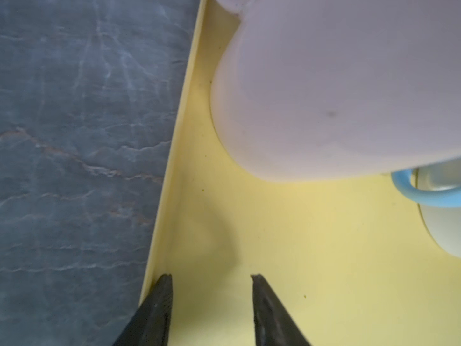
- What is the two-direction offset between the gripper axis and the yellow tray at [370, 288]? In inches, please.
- Right by 3.8 inches, down by 1.3 inches
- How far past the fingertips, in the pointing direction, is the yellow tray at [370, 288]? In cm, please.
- 2.0 centimetres
